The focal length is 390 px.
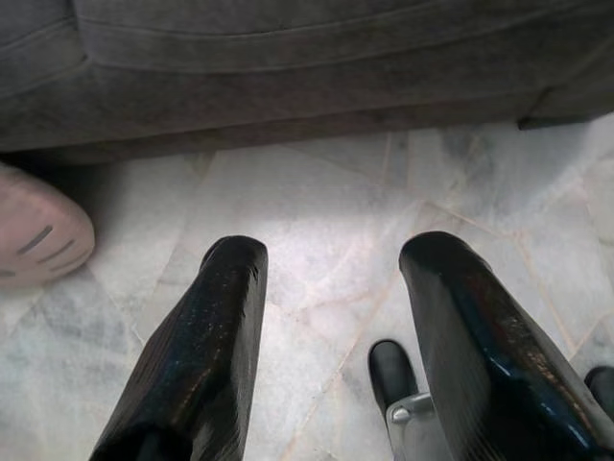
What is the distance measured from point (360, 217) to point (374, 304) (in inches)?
6.09

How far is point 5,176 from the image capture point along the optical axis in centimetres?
56.4

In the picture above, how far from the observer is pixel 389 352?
2.073 feet

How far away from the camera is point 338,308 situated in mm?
672

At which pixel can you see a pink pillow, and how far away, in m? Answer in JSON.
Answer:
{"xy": [34, 235], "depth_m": 0.617}

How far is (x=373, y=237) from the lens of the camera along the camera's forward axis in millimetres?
687

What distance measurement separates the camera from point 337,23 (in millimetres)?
339

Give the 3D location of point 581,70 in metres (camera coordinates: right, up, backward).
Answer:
(0.294, 0.175, -0.422)

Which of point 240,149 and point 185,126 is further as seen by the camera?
point 240,149

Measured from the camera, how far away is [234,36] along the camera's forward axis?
35.4 cm

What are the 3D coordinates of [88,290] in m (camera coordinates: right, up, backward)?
(-0.442, -0.117, -0.768)

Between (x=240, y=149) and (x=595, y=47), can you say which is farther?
(x=240, y=149)

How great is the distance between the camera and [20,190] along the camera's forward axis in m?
0.584

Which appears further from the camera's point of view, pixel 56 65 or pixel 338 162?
pixel 338 162

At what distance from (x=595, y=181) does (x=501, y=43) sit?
43.4 cm

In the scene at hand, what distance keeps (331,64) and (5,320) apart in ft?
2.755

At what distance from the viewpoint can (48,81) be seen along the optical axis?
1.346ft

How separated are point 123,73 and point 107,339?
54.2cm
